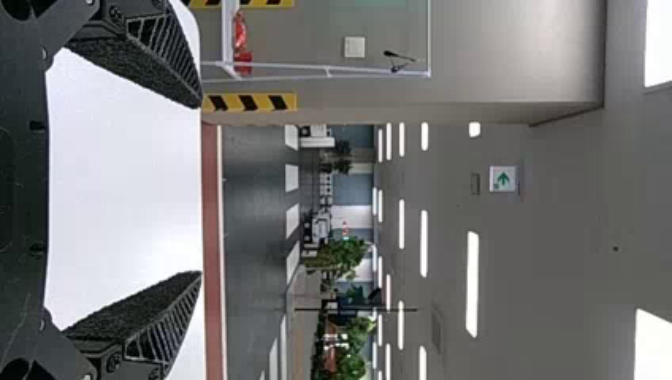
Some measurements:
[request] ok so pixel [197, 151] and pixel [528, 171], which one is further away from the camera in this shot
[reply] Pixel [528, 171] is the farther one.
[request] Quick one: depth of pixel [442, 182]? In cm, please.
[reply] 539 cm or so.
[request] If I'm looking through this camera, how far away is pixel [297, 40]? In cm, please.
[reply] Around 210 cm.
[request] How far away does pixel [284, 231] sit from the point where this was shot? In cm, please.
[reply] 658 cm.
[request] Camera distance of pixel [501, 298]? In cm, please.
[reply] 342 cm.
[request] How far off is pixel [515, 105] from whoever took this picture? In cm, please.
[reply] That's 215 cm.
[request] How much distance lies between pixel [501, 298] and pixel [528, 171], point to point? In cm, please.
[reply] About 135 cm.
